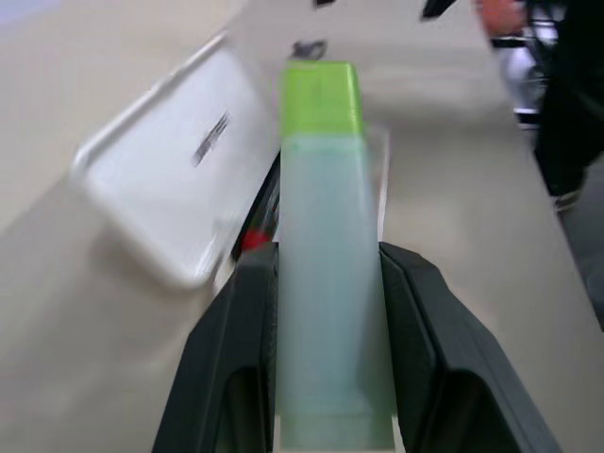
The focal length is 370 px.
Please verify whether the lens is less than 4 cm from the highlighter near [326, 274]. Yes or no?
no

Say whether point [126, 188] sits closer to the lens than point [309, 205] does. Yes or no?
no

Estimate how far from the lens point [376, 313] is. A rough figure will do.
8 cm

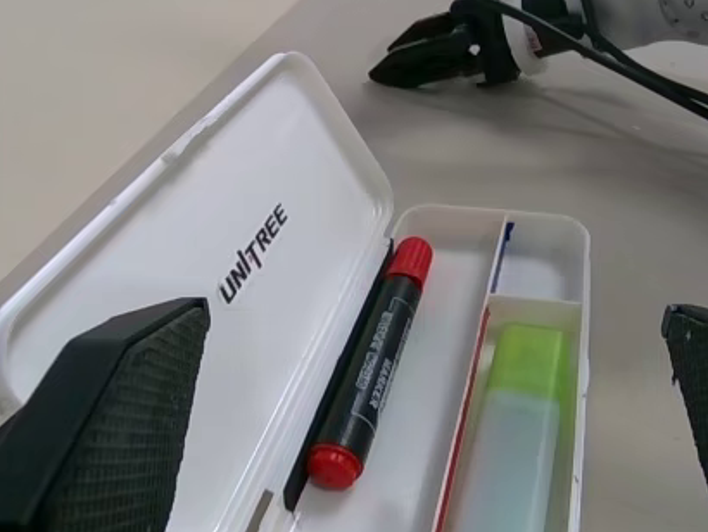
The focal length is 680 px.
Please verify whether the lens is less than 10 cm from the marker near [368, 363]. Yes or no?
no

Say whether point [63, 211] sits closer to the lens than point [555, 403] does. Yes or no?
no

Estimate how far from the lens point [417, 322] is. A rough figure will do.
27 cm

